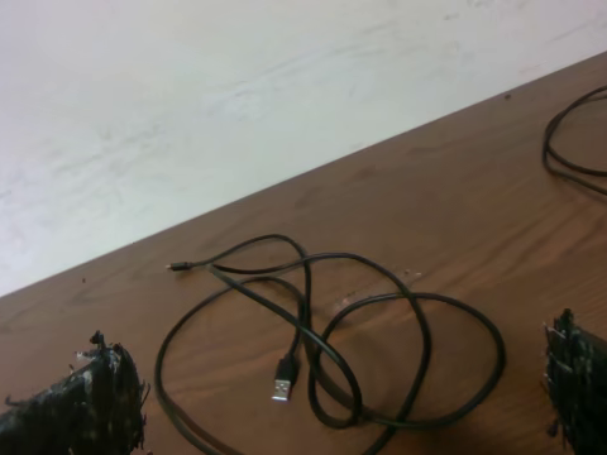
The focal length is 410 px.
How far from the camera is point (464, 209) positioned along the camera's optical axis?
403 mm

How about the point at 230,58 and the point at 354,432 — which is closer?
the point at 354,432

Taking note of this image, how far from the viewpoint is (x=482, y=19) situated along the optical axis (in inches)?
21.25

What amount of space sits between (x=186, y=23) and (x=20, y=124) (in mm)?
257

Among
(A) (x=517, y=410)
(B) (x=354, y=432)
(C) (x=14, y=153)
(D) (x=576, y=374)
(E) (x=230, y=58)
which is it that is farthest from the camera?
(C) (x=14, y=153)

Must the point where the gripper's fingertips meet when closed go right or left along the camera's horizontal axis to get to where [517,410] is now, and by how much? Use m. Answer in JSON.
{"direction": "right", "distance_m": 0.119}

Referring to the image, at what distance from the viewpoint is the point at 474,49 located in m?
0.558

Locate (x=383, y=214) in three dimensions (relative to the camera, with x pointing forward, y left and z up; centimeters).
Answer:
(45.0, -9.0, 1.5)

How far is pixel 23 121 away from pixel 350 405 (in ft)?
1.801

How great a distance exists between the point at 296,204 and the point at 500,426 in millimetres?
373

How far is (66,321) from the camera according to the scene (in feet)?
1.729

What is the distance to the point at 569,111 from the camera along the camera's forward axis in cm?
47.6

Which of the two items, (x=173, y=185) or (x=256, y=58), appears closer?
(x=256, y=58)

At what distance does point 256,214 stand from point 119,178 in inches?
8.16

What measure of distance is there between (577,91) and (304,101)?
1.191 ft

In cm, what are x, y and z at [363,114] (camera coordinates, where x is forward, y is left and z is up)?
(58.9, -8.8, 16.4)

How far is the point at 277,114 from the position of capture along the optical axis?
57.9 centimetres

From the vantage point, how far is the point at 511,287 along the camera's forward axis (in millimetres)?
301

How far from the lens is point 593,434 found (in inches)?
3.05

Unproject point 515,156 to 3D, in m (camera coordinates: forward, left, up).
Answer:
(0.443, -0.238, 0.080)

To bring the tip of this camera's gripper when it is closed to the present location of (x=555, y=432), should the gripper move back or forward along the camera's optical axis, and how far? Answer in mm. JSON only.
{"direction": "forward", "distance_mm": 117}

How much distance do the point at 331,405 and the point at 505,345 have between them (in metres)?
0.124

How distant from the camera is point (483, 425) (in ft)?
0.757

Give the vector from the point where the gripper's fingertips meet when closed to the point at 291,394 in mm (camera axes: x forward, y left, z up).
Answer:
(209, 15, -89)

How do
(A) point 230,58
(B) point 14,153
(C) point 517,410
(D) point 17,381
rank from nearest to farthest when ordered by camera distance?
(C) point 517,410, (D) point 17,381, (A) point 230,58, (B) point 14,153

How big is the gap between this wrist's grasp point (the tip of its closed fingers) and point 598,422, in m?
0.055

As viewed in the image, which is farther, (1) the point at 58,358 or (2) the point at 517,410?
(1) the point at 58,358
